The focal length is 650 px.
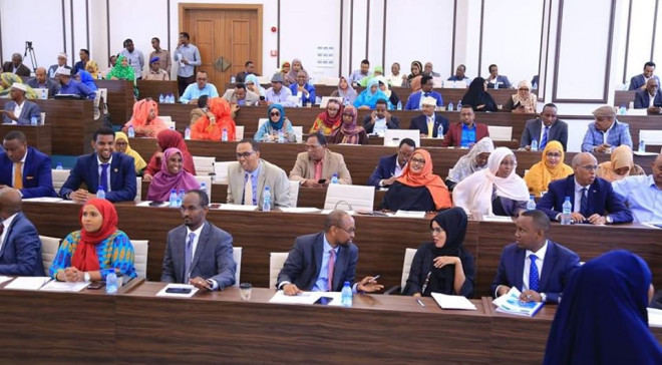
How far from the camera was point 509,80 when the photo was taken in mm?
13406

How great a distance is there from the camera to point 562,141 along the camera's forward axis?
7.80 metres

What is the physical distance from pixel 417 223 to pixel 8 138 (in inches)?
144

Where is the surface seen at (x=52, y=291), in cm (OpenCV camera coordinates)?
(-142, 56, 329)

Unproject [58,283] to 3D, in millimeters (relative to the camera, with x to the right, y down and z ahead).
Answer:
(-1457, 539, 3453)

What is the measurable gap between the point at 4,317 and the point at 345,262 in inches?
74.0

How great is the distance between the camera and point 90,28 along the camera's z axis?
13.7 meters

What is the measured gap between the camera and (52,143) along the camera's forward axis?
9.12 meters

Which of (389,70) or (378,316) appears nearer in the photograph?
(378,316)

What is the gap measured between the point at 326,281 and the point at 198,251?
2.64 ft

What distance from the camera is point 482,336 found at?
3064mm

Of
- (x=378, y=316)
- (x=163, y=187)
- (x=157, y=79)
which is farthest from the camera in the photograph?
(x=157, y=79)

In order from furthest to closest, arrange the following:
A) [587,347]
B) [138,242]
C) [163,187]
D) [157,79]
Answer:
[157,79]
[163,187]
[138,242]
[587,347]

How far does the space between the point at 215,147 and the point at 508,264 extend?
429 cm

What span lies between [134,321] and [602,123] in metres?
5.73

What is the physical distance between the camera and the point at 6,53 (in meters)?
14.0

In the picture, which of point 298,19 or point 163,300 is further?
point 298,19

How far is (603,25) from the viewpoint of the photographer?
8.40m

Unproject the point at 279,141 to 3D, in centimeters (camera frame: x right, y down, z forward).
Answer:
(-60, -47, 747)

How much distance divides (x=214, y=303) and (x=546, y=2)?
23.5 ft

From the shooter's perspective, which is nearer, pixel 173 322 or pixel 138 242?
pixel 173 322

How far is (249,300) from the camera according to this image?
3.24 metres

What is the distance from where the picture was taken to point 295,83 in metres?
12.0
